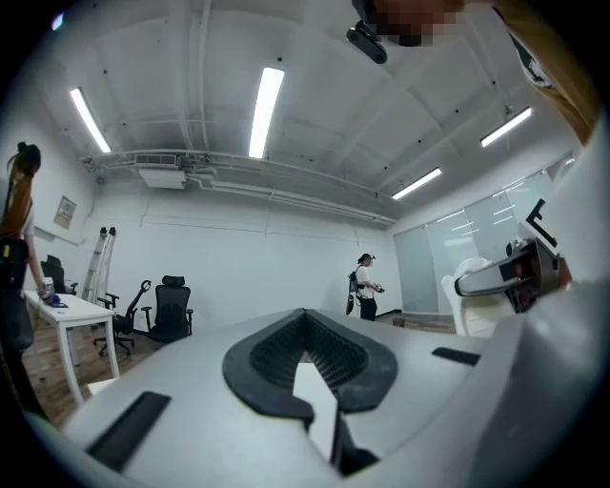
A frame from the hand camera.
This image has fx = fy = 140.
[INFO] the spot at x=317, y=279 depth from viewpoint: 308cm
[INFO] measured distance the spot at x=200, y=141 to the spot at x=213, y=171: 66cm
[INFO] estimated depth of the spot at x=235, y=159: 239cm
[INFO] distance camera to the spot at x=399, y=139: 235cm
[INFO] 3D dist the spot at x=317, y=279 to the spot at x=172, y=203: 340cm
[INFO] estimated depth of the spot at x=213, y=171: 217cm
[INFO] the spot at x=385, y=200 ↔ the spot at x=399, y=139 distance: 203cm
